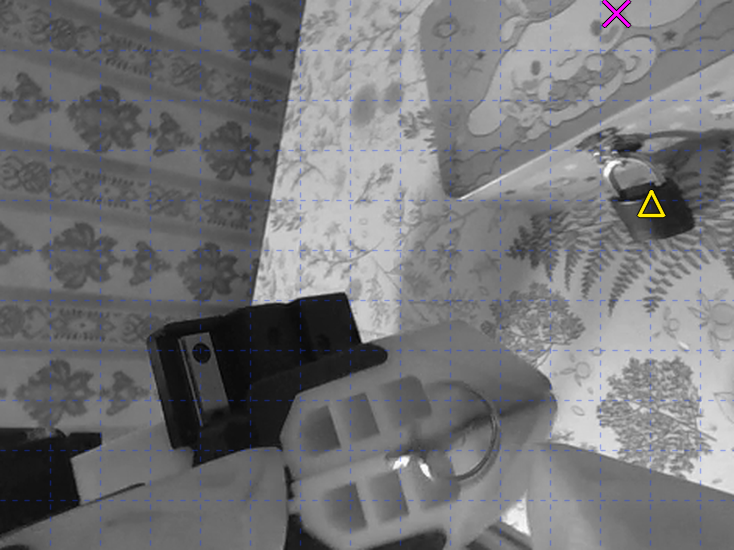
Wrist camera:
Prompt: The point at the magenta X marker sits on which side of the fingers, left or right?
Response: Right, judging by the image.

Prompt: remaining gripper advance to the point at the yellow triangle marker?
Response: Looks like 20.3 centimetres.

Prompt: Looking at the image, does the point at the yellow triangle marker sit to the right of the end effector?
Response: Yes

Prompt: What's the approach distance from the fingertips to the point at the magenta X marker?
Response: Around 21.4 centimetres forward.

